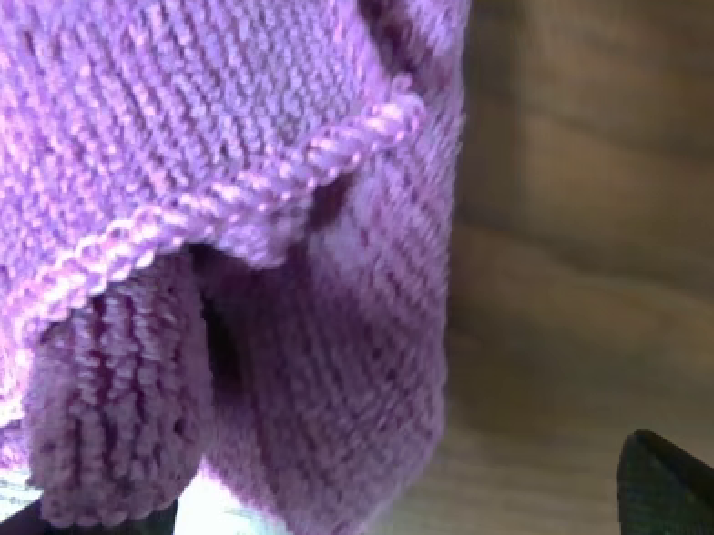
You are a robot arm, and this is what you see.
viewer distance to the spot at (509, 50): 116 millimetres
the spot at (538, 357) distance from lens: 117 millimetres
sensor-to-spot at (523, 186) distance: 117 millimetres
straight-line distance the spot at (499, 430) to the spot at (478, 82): 70 millimetres
